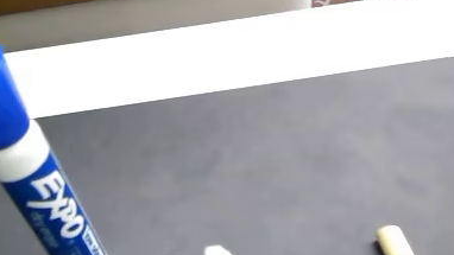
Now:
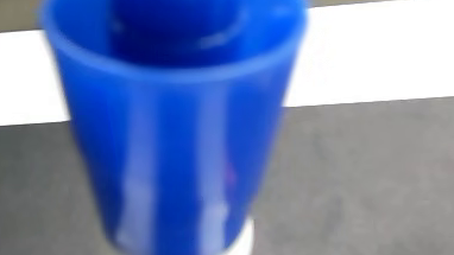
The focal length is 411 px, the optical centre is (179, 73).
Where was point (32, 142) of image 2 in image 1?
hidden
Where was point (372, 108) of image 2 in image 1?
[247, 91]
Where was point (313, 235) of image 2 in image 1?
[198, 172]
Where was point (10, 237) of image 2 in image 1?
[0, 196]
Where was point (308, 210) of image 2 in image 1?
[197, 158]
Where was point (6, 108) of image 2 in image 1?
out of view
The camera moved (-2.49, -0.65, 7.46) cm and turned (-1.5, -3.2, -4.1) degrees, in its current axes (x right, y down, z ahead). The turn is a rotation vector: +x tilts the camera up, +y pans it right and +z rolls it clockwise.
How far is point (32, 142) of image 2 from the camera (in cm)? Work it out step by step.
Match in image 1: hidden, so can't triangulate
Estimated depth ~ 17.9 cm
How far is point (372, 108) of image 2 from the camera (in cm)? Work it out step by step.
Match in image 1: (247, 91)
Lens distortion: small
Without the rotation = (247, 91) rotated by (1.5, 3.2, 4.1) degrees = (270, 86)
Shift in x = 270 - 372 = -102 px
Pixels from centre = 270 - 179 = 91 px
Depth = (focal length * move right - pixels from centre * move ahead) / shift = (411 * (-2.49) - 91 * 7.46) / (-102) = (-1023.39 - 678.86) / (-102) = -1702.25 / (-102) = 16.7 cm
